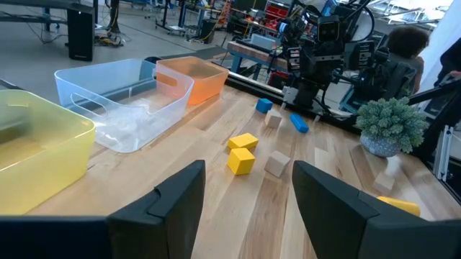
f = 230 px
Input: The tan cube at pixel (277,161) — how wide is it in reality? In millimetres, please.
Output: 29 millimetres.
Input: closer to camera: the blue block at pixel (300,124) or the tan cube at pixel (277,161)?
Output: The tan cube.
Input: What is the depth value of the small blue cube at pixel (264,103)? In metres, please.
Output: 0.628 metres.
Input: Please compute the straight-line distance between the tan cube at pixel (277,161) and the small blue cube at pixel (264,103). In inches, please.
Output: 10.7 inches.
